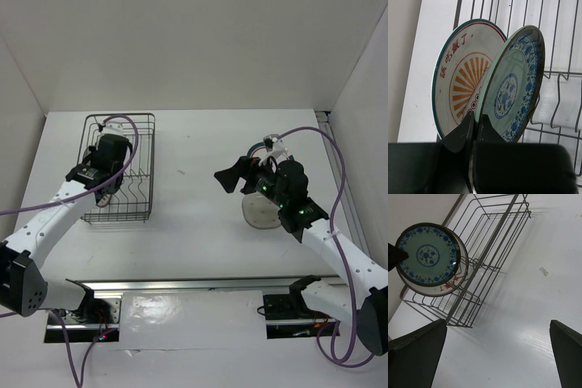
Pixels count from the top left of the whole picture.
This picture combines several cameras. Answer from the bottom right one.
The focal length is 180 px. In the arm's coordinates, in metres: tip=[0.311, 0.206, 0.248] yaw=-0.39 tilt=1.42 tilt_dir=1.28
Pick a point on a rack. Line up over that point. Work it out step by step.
Rack: at (490, 241)
Where the gripper would land: (568, 366)
Gap right in the picture ≈ -0.104 m
Gap up in the picture ≈ 0.266 m
Picture right, in the arm's axes = (cos(yaw), sin(yaw)) = (cos(-0.39), sin(-0.39)) = (0.925, -0.380)
Picture up, in the arm's axes = (-sin(yaw), cos(yaw)) = (0.380, 0.925)
Move = gap right × picture right + gap up × picture up = -0.104 × (0.925, -0.380) + 0.266 × (0.380, 0.925) = (0.005, 0.286) m
New position = tip + move = (0.311, 0.206) + (0.005, 0.286) = (0.316, 0.492) m
Length of the move = √(0.005² + 0.286²) = 0.286 m
Lined up already (within 0.02 m)? 0.286 ≥ 0.02, so no
